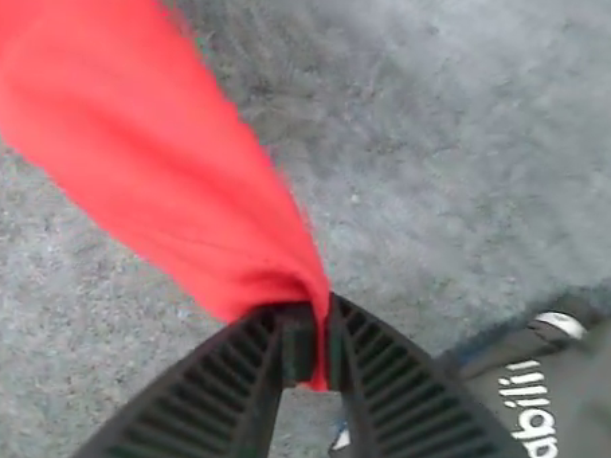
**Question:** distance from camera to point <506, 181>?
**Answer:** 272 millimeters

**Question:** Taking 500 millimeters as the threshold, is point <333, 109> beyond it from the camera?
**Answer:** No

**Question:** How far into the scene is point <529, 237>, counting from the camera?
**Answer:** 281 millimeters

**Question:** Please identify which of point <375, 437> and point <590, 419> is nearest the camera.
**Answer:** Point <375, 437>

**Question:** depth of point <476, 388>
**Answer:** 262 millimeters

**Question:** Along the viewing direction, how far away is point <500, 137>?
**Answer:** 266 millimeters

**Question:** Can you measure point <476, 388> to point <506, 181>?
**Answer:** 94 millimeters

